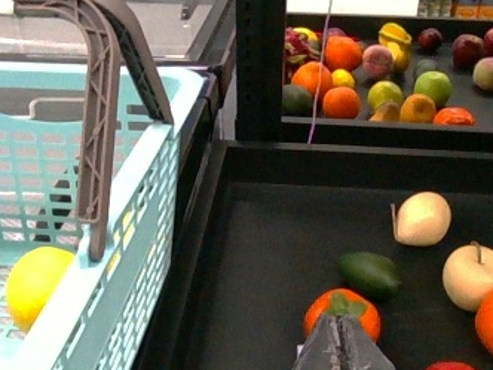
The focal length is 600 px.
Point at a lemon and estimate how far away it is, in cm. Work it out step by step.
Pixel: (34, 277)
Opposite edges: (11, 314), (53, 246)
Apparent span = sqrt((53 - 11)^2 + (314 - 246)^2) = 80 px
Real span: about 6.4 cm
Depth = focal length * real span / apparent span = 600 * 6.4 / 80 = 48.0 cm
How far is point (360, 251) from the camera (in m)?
0.862
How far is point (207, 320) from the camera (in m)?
0.733
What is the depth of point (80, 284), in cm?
26.8
